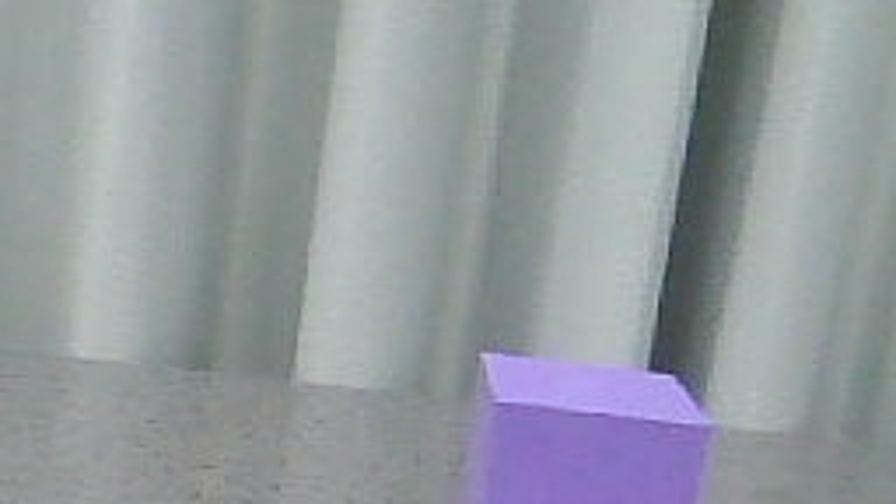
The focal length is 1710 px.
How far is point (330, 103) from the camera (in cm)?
70.7
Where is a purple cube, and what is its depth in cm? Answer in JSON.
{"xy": [586, 467], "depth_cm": 48.0}
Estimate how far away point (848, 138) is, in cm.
70.8
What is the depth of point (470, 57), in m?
0.715
